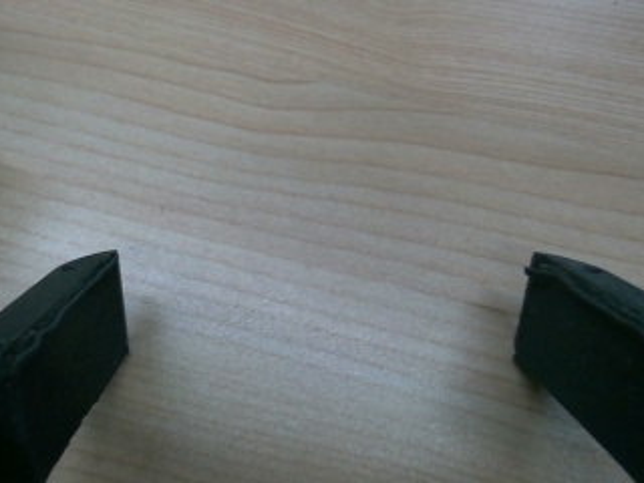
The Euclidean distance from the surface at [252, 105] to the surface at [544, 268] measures 0.09 meters.
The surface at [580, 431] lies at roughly 0.10 meters from the camera.
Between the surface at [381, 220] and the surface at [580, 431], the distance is 0.06 meters.
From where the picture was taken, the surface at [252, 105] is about 0.12 meters away.
